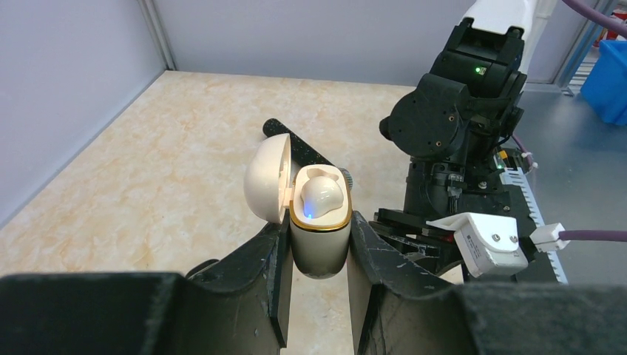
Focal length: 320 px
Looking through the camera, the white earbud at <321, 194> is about 11 centimetres away.
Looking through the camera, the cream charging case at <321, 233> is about 10 centimetres away.
